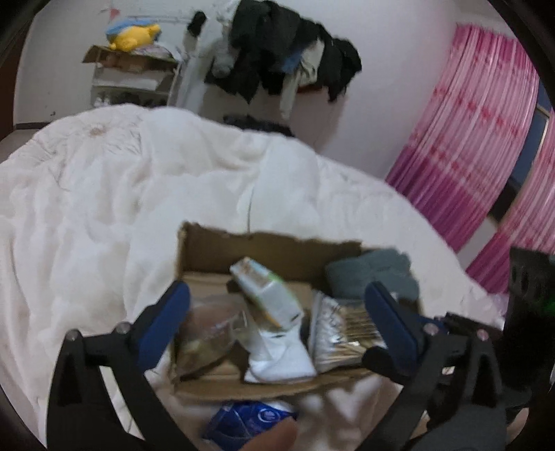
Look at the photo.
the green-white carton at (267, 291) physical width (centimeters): 3
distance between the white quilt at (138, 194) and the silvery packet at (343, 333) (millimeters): 330
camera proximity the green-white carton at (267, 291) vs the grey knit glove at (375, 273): green-white carton
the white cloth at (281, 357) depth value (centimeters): 12
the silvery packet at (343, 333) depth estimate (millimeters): 147
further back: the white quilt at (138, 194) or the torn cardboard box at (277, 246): white quilt
